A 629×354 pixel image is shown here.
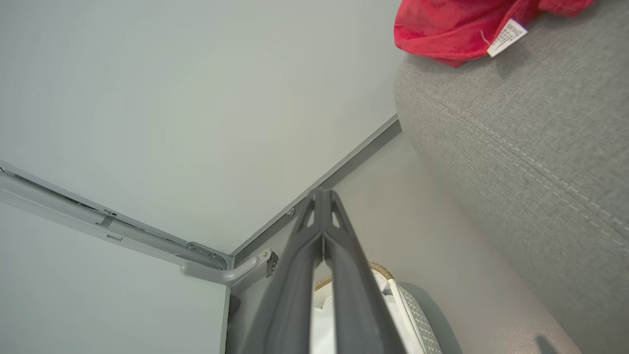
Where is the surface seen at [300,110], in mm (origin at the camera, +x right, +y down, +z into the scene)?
(-35, -175, 643)

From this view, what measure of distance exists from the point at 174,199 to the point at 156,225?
0.445 ft

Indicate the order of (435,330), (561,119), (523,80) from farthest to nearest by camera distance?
1. (435,330)
2. (523,80)
3. (561,119)

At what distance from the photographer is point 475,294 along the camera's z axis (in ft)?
1.346

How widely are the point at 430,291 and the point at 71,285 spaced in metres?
0.774

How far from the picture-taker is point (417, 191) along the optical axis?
0.600 m

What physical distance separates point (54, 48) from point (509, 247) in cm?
80.9

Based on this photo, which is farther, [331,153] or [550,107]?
[331,153]

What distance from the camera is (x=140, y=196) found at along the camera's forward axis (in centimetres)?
71.0

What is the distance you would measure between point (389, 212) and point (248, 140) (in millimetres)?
425

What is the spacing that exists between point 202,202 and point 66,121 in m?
0.382

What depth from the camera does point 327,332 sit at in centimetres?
48.1

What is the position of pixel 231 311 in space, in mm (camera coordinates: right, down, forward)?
(-293, 480, 842)

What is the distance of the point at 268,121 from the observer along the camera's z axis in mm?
646

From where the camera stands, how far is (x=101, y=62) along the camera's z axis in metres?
0.486

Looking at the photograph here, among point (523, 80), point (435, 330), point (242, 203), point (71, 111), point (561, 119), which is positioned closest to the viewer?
point (561, 119)

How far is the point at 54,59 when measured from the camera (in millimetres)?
461

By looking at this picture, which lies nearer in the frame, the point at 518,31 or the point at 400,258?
the point at 518,31

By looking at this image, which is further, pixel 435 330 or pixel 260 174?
pixel 260 174

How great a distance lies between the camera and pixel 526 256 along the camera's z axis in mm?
193

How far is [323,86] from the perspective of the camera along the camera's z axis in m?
0.616

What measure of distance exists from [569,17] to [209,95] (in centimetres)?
61.4

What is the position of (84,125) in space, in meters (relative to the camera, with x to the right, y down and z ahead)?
(-0.548, -0.121, 0.552)
